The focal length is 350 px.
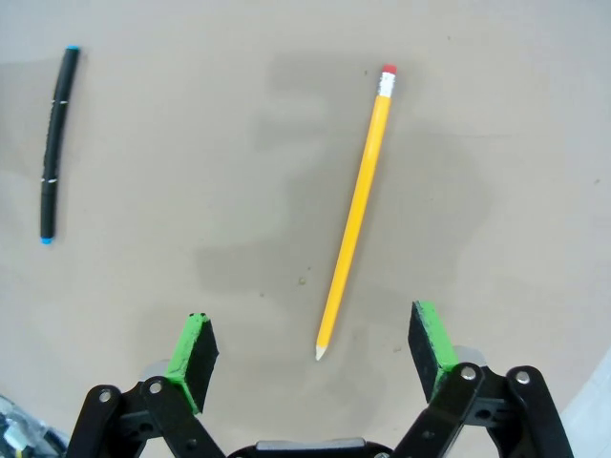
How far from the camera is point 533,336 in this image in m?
0.213

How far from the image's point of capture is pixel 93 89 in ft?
0.536

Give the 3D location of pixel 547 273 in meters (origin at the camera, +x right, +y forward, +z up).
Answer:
(0.164, 0.195, -0.025)

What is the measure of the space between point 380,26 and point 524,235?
14.9 cm

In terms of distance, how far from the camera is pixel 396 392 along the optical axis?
0.232m

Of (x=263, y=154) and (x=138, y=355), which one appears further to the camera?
(x=138, y=355)

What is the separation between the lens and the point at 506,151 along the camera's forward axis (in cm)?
16.9

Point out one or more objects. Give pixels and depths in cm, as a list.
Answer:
- red eraser [389,70]: 15.7 cm

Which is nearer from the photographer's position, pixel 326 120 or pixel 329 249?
pixel 326 120

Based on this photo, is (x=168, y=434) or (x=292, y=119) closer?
(x=168, y=434)

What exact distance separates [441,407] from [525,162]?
15.8 centimetres

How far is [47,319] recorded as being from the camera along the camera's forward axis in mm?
222

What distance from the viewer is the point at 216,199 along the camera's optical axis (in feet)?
0.608

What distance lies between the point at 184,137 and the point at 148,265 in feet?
0.273

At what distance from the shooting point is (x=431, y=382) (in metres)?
0.100

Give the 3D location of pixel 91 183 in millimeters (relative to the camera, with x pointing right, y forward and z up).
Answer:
(-133, 183, 33)

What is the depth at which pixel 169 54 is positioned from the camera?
0.158 meters

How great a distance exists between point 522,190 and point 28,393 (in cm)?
49.1
